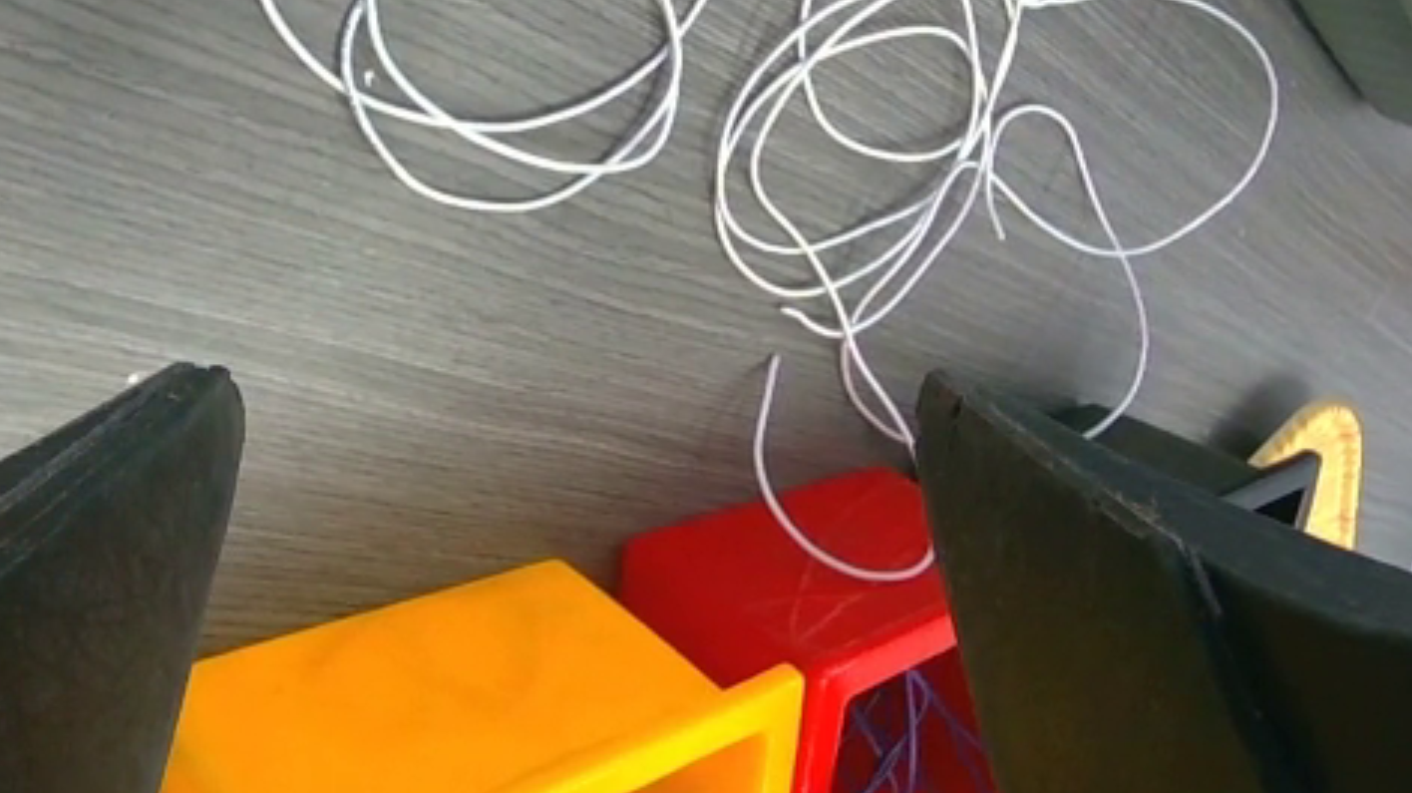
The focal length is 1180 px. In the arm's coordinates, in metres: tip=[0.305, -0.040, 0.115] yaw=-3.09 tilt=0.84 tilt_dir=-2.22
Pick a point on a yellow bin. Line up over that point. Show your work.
Yellow bin: at (363, 761)
Spot straight below the gripper: (268, 225)
Gap right in the picture ~ -0.006 m, after correcting for the viewing angle (in raw pixels, the point is right of the landing spot)
Gap up in the picture ~ -0.093 m
Picture right, in the arm's axes = (cos(yaw), sin(yaw)) = (cos(-3.09), sin(-3.09)) = (-0.999, -0.052)
Picture up, in the arm's axes = (-sin(yaw), cos(yaw)) = (0.052, -0.999)
Move = gap right * picture right + gap up * picture up = -0.006 * (-0.999, -0.052) + (-0.093) * (0.052, -0.999) = (0.001, 0.093) m
Target = tip + move = (0.305, -0.040) + (0.001, 0.093) = (0.306, 0.053) m
Distance to move = sqrt(0.001**2 + 0.093**2) = 0.093 m
Already lined up (within 0.02 m)? 0.093 >= 0.02, so no
